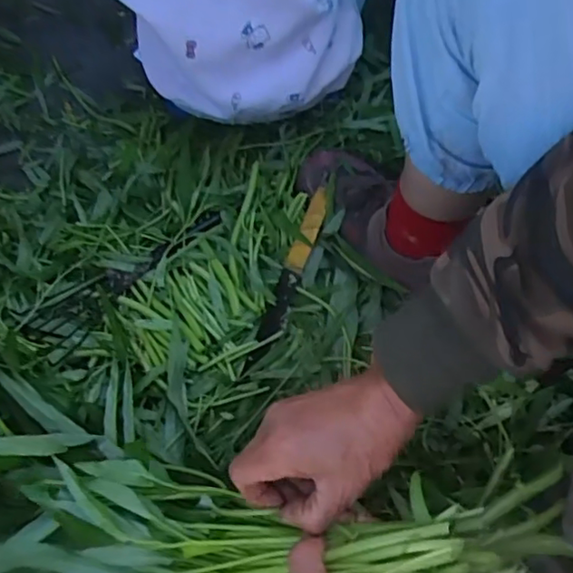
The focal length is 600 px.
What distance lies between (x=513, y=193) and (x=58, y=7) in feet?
2.80

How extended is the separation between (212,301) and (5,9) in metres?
0.64

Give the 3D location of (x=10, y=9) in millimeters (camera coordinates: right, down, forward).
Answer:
(-430, -431, 940)

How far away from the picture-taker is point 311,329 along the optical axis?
0.63 m

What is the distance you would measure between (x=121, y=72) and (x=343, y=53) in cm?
35.5

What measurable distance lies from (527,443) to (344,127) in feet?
1.42

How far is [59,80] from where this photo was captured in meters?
0.86

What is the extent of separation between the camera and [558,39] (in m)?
0.32

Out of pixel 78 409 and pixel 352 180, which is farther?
pixel 352 180

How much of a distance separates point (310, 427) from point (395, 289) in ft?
0.94

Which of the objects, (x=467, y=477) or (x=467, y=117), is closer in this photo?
(x=467, y=117)

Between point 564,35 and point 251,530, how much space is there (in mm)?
362

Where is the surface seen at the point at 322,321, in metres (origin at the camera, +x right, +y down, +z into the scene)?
(0.037, 0.036, 0.630)

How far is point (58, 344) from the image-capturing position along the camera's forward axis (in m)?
0.64

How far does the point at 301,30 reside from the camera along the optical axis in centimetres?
60.3

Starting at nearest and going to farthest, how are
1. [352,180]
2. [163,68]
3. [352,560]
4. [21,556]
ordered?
[352,560] < [21,556] < [163,68] < [352,180]

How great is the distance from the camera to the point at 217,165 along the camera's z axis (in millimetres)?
759

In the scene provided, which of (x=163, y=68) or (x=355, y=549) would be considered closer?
(x=355, y=549)

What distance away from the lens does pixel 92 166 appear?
792 mm

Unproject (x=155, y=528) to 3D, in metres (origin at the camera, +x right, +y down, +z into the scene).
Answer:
(-0.099, 0.183, 0.457)

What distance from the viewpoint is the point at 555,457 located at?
22.44 inches

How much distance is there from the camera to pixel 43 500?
0.49m

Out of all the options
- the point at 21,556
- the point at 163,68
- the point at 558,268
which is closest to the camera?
the point at 558,268
